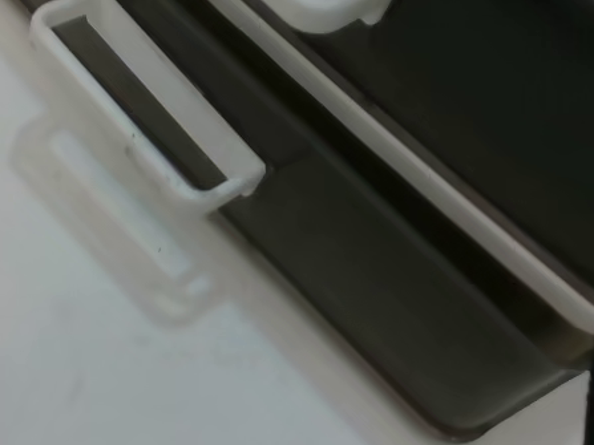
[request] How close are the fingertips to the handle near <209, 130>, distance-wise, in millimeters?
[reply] around 202 millimetres
